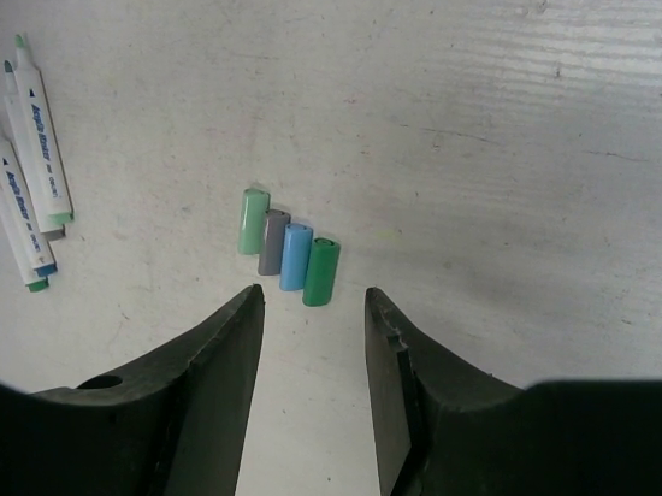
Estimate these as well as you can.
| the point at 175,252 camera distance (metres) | 0.266 |
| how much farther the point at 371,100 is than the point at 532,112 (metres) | 0.026 |
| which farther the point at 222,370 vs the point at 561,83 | point at 561,83 |
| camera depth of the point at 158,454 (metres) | 0.063 |
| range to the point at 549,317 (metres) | 0.179 |
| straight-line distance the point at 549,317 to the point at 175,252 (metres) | 0.193 |
